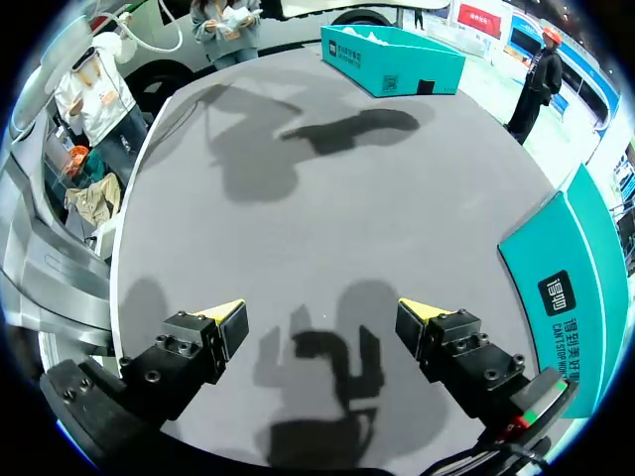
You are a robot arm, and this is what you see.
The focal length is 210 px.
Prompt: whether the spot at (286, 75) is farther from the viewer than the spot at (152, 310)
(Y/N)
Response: Y

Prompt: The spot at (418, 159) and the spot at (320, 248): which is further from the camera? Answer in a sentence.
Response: When the spot at (418, 159) and the spot at (320, 248) are compared by camera distance, the farther is the spot at (418, 159).

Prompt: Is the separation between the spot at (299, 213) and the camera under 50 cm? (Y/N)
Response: Y

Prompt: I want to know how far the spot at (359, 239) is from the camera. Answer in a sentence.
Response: Along the camera's viewing axis, the spot at (359, 239) is 25.1 cm out.

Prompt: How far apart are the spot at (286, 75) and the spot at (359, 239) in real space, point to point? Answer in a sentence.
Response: The real-world distance between the spot at (286, 75) and the spot at (359, 239) is approximately 56.5 cm.

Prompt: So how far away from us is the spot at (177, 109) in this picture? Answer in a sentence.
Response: From where the picture was taken, the spot at (177, 109) is about 51.0 cm away.

